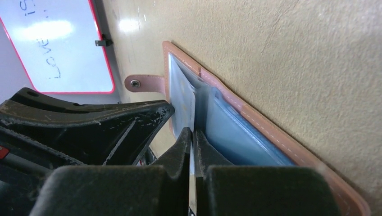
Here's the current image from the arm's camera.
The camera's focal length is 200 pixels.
Give the along-axis distance from the fingertip plane to the credit card @ (182,101). Measure in centimeters.
=> 2.0 cm
